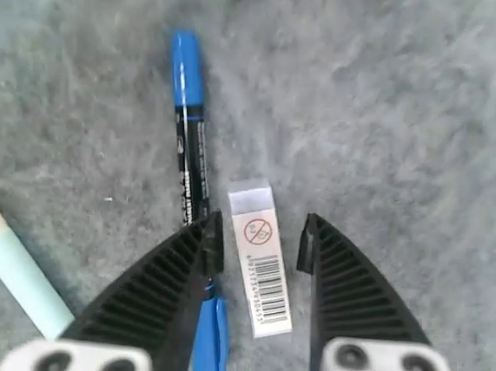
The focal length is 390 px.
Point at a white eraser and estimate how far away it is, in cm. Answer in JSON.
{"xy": [259, 276], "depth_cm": 15.5}
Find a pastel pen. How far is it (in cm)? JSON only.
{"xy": [14, 271], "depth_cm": 14.9}
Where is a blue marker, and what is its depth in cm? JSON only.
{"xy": [188, 128], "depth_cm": 14.1}
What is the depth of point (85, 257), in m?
0.158
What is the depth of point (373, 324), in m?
0.084
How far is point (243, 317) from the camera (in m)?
0.170
